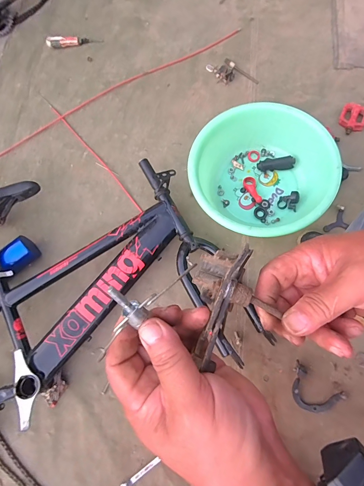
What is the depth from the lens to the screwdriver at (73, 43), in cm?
101.5
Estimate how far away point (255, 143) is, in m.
0.69
